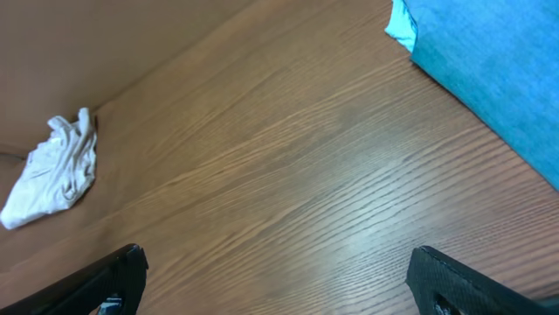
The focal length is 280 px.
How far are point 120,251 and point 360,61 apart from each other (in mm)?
501

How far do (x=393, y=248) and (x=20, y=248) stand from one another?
3.142ft

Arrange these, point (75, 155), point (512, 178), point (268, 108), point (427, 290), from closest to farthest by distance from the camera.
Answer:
point (427, 290) < point (512, 178) < point (268, 108) < point (75, 155)

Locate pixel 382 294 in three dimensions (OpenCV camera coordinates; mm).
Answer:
(134, 175, 358)

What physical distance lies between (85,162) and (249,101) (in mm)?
502

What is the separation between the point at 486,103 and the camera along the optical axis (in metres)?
0.374

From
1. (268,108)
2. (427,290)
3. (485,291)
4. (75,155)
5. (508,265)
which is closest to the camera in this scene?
(485,291)

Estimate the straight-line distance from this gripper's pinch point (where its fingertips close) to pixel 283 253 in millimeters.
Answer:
360

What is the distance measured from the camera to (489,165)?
355 millimetres

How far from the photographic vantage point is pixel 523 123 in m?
0.344

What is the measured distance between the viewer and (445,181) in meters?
0.372

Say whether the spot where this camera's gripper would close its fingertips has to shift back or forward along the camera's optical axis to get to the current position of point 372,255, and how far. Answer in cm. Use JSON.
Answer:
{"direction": "forward", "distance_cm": 28.5}

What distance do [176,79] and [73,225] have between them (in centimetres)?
45.0

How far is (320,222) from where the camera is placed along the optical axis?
42.8cm

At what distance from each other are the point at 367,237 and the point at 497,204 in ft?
0.524

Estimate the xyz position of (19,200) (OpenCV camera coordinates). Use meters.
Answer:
(-0.706, 0.122, 0.770)

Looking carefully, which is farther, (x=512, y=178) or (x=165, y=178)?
(x=165, y=178)

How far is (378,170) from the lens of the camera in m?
0.417

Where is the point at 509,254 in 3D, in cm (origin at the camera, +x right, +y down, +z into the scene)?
(26.2, 11.0, 31.6)

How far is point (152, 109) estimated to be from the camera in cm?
73.6

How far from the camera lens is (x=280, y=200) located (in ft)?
1.547

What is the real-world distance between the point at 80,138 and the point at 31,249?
31.9 cm

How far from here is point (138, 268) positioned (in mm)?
91

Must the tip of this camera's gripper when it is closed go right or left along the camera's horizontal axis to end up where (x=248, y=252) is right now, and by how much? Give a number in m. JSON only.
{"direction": "left", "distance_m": 0.046}

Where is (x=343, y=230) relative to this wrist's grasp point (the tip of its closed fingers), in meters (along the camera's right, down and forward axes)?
(0.097, 0.072, 0.313)

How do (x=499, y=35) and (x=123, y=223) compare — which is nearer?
(x=499, y=35)

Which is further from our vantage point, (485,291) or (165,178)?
(165,178)
